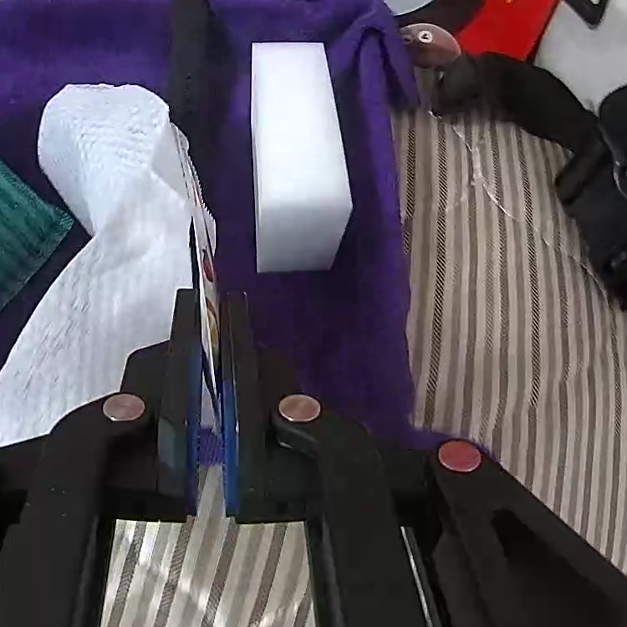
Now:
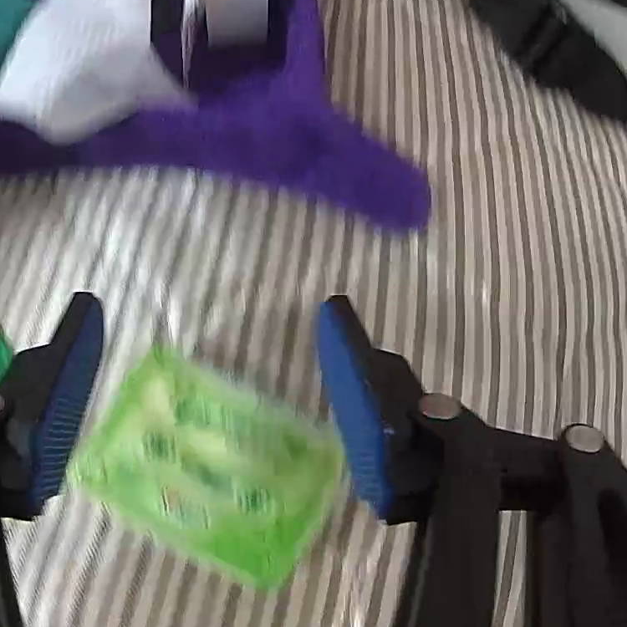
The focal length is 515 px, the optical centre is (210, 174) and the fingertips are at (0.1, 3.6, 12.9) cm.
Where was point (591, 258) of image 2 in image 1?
out of view
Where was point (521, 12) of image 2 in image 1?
[620, 219]
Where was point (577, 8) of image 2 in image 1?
out of view
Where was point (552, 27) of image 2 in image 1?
out of view
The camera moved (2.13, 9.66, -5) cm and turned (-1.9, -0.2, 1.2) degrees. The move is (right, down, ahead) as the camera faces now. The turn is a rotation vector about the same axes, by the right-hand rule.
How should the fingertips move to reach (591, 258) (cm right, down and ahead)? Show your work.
Match in image 1: out of view, so can't triangulate
Estimated depth ~ 17.7 cm
Right of the camera ~ 16.6 cm
Down from the camera ~ 3.7 cm
Offset = (right, down, depth) - fingertips = (16.6, 3.7, 17.7) - (0.1, 3.6, 12.9) = (16.5, 0.1, 4.8) cm
If I closed now, would that point be between the fingertips? no
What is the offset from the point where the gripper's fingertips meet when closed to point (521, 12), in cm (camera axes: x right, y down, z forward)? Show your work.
Match in image 1: (620, 219)
Lens distortion: too large to triangulate
Estimated depth ~ 22.5 cm
Right of the camera ~ 16.4 cm
Down from the camera ~ -8.5 cm
Offset = (right, down, depth) - fingertips = (16.4, -8.5, 22.5) - (0.1, 3.6, 12.9) = (16.3, -12.1, 9.6) cm
If I closed now, would that point be between the fingertips? no
